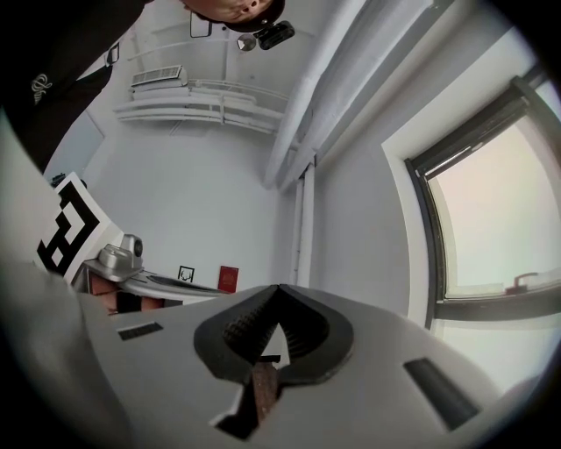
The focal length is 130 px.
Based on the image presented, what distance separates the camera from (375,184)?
0.636 meters

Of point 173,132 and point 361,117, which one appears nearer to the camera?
point 361,117

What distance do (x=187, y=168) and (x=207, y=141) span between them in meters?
0.497

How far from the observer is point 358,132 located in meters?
0.766

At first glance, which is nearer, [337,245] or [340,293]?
[340,293]

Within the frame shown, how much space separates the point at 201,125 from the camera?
5.018 feet

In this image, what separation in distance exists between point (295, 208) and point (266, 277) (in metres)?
0.748

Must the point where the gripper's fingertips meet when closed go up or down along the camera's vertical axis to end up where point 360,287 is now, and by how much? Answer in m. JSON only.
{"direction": "down", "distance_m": 0.298}

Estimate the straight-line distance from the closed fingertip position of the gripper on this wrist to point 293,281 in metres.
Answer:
0.990

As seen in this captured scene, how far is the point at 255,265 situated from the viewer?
4.213ft

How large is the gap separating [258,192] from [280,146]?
2.178ft

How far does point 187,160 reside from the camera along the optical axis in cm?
134.7

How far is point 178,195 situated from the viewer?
122.2 cm

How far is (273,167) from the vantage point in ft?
3.934

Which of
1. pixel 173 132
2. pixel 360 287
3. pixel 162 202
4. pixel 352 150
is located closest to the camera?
pixel 360 287

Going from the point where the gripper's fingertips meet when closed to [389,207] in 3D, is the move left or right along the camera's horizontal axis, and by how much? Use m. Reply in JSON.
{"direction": "right", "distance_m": 0.522}

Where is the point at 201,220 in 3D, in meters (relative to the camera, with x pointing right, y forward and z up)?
(-0.835, 1.238, 0.026)

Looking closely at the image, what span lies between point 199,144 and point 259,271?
177.7 cm

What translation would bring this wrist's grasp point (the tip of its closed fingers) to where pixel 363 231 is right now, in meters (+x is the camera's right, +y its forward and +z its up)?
(0.468, 0.586, 0.007)

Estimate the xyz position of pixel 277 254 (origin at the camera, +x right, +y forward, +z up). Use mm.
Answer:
(-55, 1375, -334)

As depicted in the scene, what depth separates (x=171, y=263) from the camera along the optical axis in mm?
1045

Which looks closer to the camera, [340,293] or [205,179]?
[340,293]

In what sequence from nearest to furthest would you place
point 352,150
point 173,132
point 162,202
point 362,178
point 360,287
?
1. point 360,287
2. point 362,178
3. point 352,150
4. point 162,202
5. point 173,132

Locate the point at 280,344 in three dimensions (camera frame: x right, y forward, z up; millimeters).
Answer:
(-18, 1097, -1258)

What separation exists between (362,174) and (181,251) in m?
1.648

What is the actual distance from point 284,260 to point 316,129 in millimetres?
1215

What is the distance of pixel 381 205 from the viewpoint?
585mm
